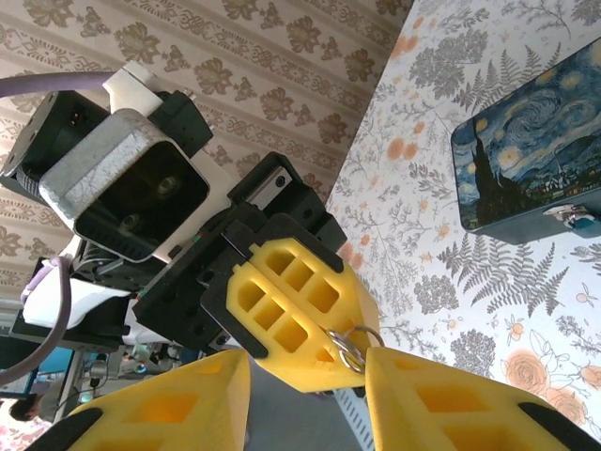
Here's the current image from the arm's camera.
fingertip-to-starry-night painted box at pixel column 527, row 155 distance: 32.6 cm
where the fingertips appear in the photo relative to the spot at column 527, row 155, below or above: below
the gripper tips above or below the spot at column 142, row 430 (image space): above
